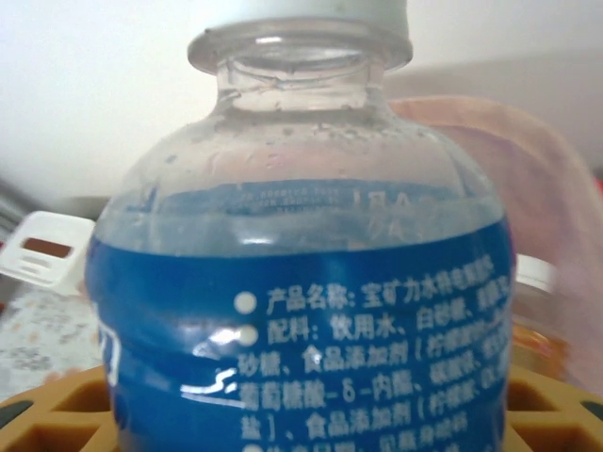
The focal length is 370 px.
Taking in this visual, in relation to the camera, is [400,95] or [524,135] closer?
[524,135]

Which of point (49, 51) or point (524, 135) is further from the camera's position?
point (49, 51)

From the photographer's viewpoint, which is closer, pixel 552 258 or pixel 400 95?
pixel 552 258

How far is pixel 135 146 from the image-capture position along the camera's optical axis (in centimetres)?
58.8

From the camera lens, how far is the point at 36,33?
17.02 inches

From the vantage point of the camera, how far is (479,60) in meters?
0.38

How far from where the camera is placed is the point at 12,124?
0.59 meters

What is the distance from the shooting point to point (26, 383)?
0.59 m

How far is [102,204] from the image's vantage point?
78.3cm

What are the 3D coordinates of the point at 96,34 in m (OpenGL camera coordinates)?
(-0.235, 0.218, -0.419)

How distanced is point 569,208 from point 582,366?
2.99 inches

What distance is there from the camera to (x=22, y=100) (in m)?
0.54

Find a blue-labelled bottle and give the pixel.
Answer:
(301, 311)

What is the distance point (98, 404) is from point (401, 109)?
0.24 m

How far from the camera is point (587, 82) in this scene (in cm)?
37.9

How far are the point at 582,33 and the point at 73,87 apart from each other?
587 mm

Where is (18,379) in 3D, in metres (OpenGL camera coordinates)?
(-0.464, -0.251, -0.601)

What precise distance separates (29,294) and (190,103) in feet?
1.70
